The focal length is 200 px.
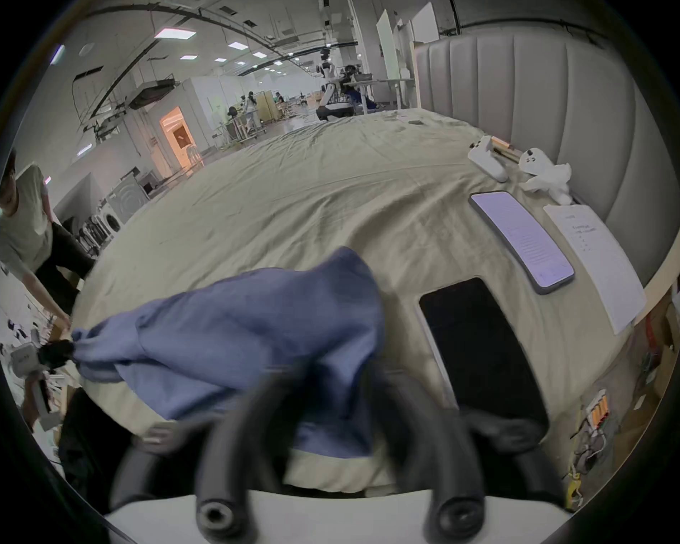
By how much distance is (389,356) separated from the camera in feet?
0.458

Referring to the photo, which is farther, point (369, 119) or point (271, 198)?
point (369, 119)

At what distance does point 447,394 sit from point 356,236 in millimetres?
179

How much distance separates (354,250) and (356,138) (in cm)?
46.0

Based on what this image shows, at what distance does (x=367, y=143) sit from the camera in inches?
17.53

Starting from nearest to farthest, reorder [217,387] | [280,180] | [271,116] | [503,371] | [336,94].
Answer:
[503,371] < [217,387] < [280,180] < [336,94] < [271,116]

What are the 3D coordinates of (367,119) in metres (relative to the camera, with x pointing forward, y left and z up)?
(0.684, -0.115, 0.635)

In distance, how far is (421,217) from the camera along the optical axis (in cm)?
22.8

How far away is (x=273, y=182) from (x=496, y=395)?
47.5 centimetres

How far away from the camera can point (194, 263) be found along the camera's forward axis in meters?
0.265

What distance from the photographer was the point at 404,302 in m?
0.166

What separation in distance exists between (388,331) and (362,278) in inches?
2.68

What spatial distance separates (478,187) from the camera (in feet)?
0.828

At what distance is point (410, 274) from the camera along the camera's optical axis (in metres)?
0.181

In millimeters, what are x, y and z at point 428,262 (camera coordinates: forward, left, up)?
(186, -86, 9)

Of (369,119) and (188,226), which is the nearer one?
(188,226)

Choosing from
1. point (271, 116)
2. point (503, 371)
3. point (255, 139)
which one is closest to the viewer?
point (503, 371)

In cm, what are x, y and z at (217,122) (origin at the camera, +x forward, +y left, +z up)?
(474.1, 408.8, 499.5)

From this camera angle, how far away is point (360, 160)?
1.231 feet

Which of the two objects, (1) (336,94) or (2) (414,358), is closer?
(2) (414,358)

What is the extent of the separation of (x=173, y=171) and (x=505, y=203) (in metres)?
8.525

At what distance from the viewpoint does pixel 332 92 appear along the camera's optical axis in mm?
2842

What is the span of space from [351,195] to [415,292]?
184 millimetres
